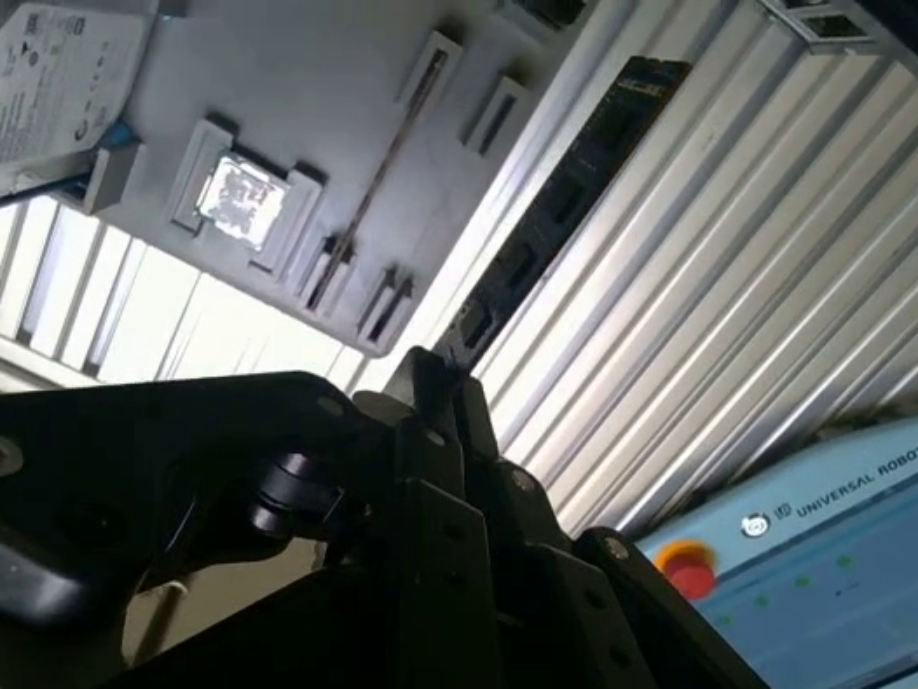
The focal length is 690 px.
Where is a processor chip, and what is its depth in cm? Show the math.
Pixel: (241, 201)
Edges: (208, 182), (276, 218)
Apparent size = sqrt((276 - 208)**2 + (218 - 182)**2) = 77 px
Actual size ~ 3.6 cm
Depth = focal length * actual size / apparent size = 690 * 3.6 / 77 = 32.3 cm
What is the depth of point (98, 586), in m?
0.066
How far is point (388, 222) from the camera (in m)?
0.350
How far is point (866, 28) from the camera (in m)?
0.208
